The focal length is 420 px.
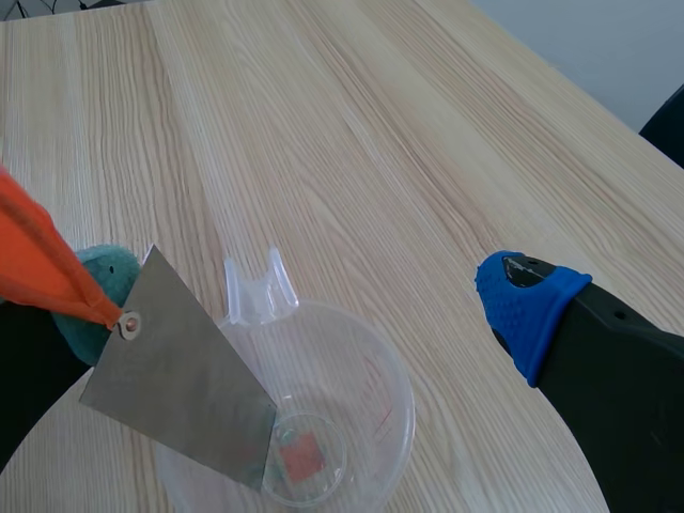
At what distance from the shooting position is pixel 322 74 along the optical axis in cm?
43.8

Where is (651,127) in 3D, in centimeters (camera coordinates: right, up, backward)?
(32.6, 13.7, -44.5)

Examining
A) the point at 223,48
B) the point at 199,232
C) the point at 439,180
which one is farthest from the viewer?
the point at 223,48

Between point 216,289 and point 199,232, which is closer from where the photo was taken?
point 216,289

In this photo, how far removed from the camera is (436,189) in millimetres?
349

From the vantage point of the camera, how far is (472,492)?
0.727 ft

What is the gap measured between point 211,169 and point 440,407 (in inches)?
10.16

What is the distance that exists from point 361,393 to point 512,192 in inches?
8.43

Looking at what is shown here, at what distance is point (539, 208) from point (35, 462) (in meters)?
0.376

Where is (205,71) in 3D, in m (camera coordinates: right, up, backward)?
(-0.149, 0.191, -0.433)

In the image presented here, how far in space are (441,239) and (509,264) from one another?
0.221m

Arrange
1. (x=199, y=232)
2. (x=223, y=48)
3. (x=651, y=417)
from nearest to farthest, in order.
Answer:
1. (x=651, y=417)
2. (x=199, y=232)
3. (x=223, y=48)

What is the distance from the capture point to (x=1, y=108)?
385mm

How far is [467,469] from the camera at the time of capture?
0.228 metres

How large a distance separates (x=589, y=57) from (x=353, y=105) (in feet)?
1.979

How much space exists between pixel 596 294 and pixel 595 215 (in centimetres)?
30.1

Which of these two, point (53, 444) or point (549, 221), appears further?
point (549, 221)

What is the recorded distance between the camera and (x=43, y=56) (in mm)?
436

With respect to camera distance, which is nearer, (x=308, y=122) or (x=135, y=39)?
(x=308, y=122)

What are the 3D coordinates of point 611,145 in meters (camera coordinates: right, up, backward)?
(0.248, 0.102, -0.389)

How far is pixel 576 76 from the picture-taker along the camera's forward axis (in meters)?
0.796

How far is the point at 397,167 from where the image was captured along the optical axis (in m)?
0.361

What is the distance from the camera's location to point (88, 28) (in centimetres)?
47.1
